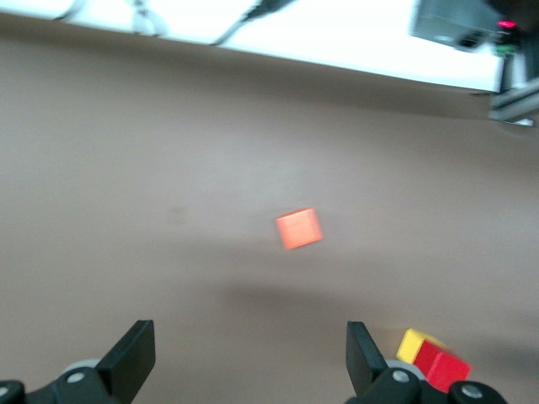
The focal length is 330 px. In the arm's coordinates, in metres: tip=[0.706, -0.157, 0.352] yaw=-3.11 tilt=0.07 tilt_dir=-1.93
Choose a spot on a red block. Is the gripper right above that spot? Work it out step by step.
Red block: pixel (442, 368)
Going straight down, the gripper lands at: (260, 239)
Gap right in the picture ~ 0.248 m
Gap up in the picture ~ -0.174 m
Picture right, in the arm's axes = (cos(yaw), sin(yaw)) = (cos(-3.11), sin(-3.11)) = (-1.000, -0.032)
Picture up, in the arm's axes = (-sin(yaw), cos(yaw)) = (0.032, -1.000)
Move = gap right * picture right + gap up * picture up = 0.248 * (-1.000, -0.032) + (-0.174) * (0.032, -1.000) = (-0.254, 0.166) m
New position = tip + move = (0.706, -0.157) + (-0.254, 0.166) = (0.452, 0.009) m
Distance to move = sqrt((-0.254)**2 + 0.166**2) = 0.303 m
Lined up (within 0.02 m)? 0.303 >= 0.02, so no
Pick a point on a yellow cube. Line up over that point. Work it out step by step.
Yellow cube: pixel (413, 340)
Going straight down, the gripper lands at: (260, 239)
Gap right in the picture ~ 0.237 m
Gap up in the picture ~ -0.165 m
Picture right, in the arm's axes = (cos(yaw), sin(yaw)) = (cos(-3.11), sin(-3.11)) = (-1.000, -0.032)
Picture up, in the arm's axes = (-sin(yaw), cos(yaw)) = (0.032, -1.000)
Move = gap right * picture right + gap up * picture up = 0.237 * (-1.000, -0.032) + (-0.165) * (0.032, -1.000) = (-0.242, 0.157) m
New position = tip + move = (0.706, -0.157) + (-0.242, 0.157) = (0.464, 0.000) m
Distance to move = sqrt((-0.242)**2 + 0.157**2) = 0.288 m
Already lined up (within 0.02 m)? 0.288 >= 0.02, so no
